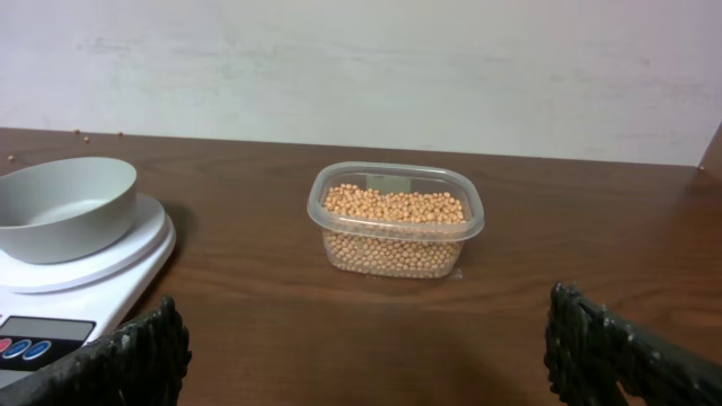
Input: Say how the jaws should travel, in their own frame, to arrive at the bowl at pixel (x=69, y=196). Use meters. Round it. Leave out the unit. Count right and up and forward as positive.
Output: (-0.28, -0.07, 0.25)
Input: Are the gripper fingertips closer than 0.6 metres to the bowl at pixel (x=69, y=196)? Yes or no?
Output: yes
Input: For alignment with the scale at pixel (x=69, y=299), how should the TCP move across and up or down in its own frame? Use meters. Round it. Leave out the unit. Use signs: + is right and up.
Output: (-0.23, -0.12)
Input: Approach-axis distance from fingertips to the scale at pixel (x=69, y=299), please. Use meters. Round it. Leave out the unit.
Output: 0.15
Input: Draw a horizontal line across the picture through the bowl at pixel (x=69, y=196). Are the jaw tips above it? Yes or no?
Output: no
